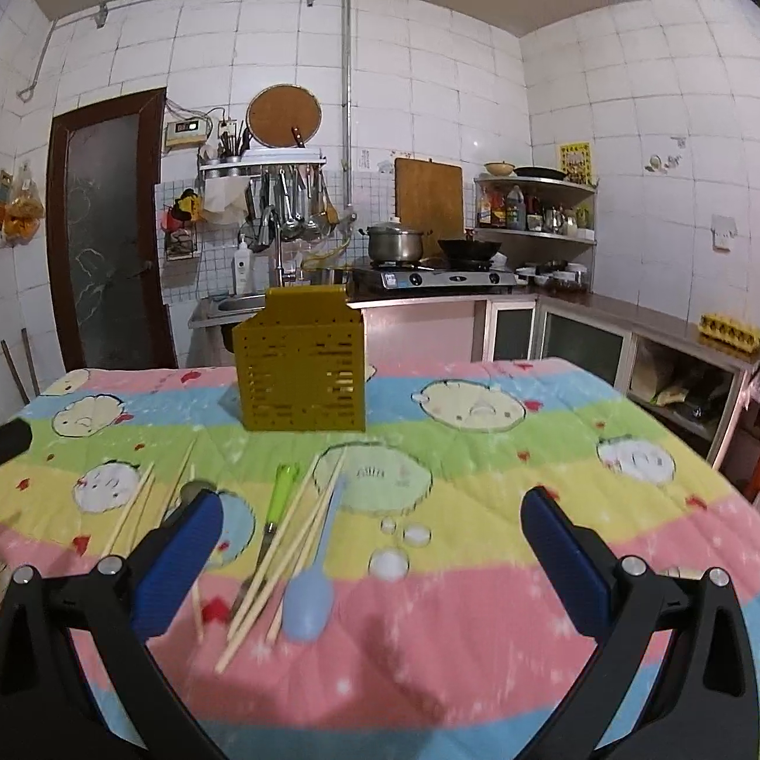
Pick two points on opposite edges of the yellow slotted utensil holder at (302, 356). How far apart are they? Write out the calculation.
Actual size ≈ 15.1 cm
Opposite edges: (234, 359), (364, 358)
Apparent size = √((364 - 234)² + (359 - 358)²) = 130 px
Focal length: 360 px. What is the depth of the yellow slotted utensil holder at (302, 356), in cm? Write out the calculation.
Depth = focal length × actual size / apparent size = 360 × 15.1 / 130 = 41.8 cm
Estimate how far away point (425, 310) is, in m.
1.439
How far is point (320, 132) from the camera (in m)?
1.469
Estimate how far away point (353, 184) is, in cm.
162.7
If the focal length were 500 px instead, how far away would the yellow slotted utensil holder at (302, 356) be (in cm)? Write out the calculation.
Depth = focal length × actual size / apparent size = 500 × 15.1 / 130 = 58.1 cm
